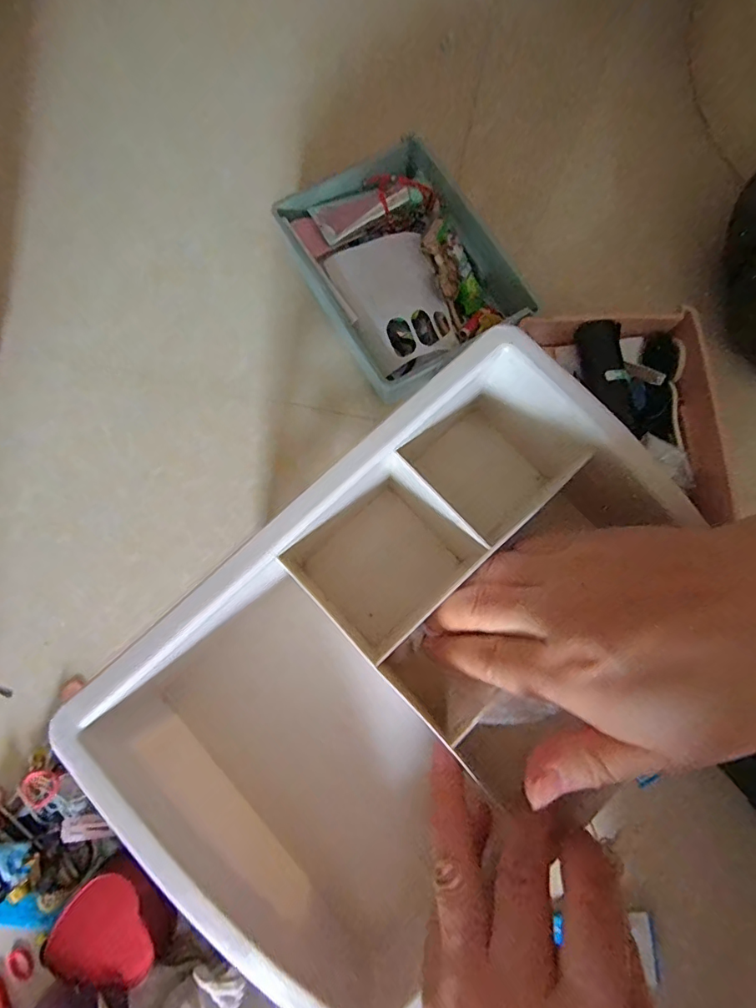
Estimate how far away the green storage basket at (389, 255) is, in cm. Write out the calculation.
Endpoints: (292, 194), (420, 388)
Actual span ≈ 26.0 cm
Span in the image = √((420 − 292)² + (388 − 194)²) = 232 px
Focal length ≈ 480 px
Distance from the camera = focal length × actual span ÷ span in the image = 480 × 26.0 ÷ 232 = 53.8 cm
